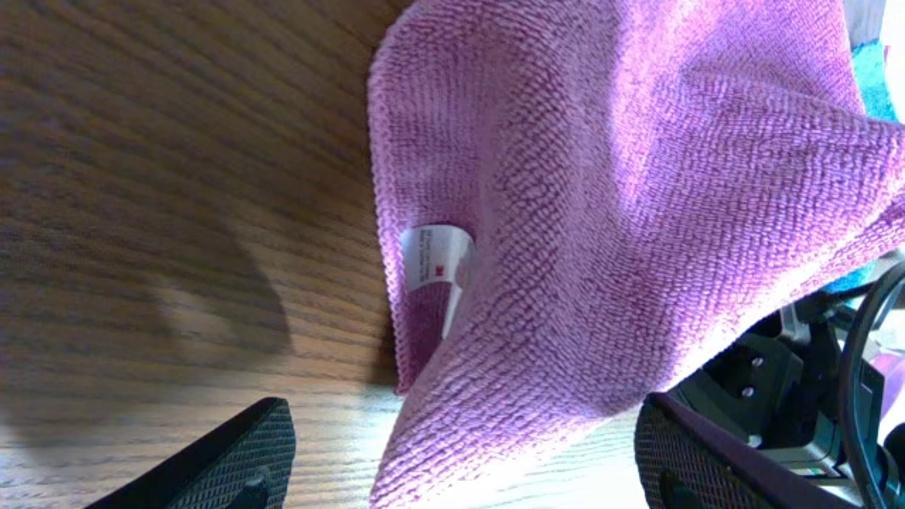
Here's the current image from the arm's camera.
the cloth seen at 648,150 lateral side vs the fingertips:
Right.
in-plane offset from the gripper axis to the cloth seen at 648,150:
Right: 5.0 cm and up: 4.4 cm.
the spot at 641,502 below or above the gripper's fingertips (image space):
Below.
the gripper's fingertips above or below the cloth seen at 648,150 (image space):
Below.
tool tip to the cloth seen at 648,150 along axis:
4.8 cm.
